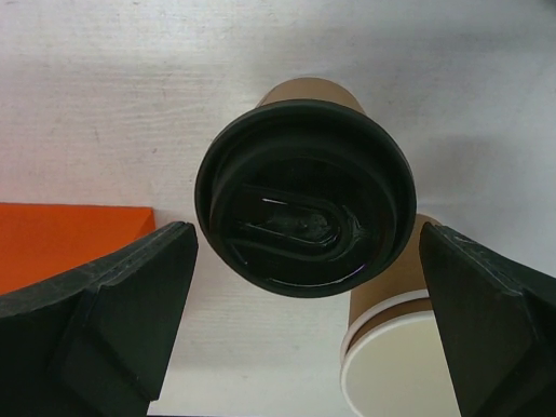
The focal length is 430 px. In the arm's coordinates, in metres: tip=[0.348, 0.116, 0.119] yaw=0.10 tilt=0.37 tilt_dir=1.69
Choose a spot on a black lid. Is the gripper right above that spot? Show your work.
Black lid: at (306, 198)
Going straight down, the gripper lands at: (300, 198)
Gap right in the picture ≈ 0.002 m
Gap up in the picture ≈ 0.000 m
Picture right, in the arm's axes = (cos(yaw), sin(yaw)) = (cos(0.10), sin(0.10)) = (0.995, 0.100)
Picture up, in the arm's axes = (-sin(yaw), cos(yaw)) = (-0.100, 0.995)
Move = gap right × picture right + gap up × picture up = 0.002 × (0.995, 0.100) + 0.000 × (-0.100, 0.995) = (0.002, 0.000) m
New position = tip + move = (0.348, 0.116) + (0.002, 0.000) = (0.350, 0.116) m
Distance to move = √(0.002² + 0.000²) = 0.002 m
Lined up (within 0.02 m)? 0.002 < 0.02, so yes
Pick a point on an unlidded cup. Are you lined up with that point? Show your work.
Unlidded cup: at (397, 367)
Going straight down, the gripper lands at: (300, 198)
Gap right in the picture ≈ 0.045 m
Gap up in the picture ≈ -0.091 m
Picture right, in the arm's axes = (cos(yaw), sin(yaw)) = (cos(0.10), sin(0.10)) = (0.995, 0.100)
Picture up, in the arm's axes = (-sin(yaw), cos(yaw)) = (-0.100, 0.995)
Move = gap right × picture right + gap up × picture up = 0.045 × (0.995, 0.100) + (-0.091) × (-0.100, 0.995) = (0.054, -0.086) m
New position = tip + move = (0.348, 0.116) + (0.054, -0.086) = (0.402, 0.030) m
Distance to move = √(0.054² + (-0.086)²) = 0.102 m
Lined up (within 0.02 m)? 0.102 ≥ 0.02, so no
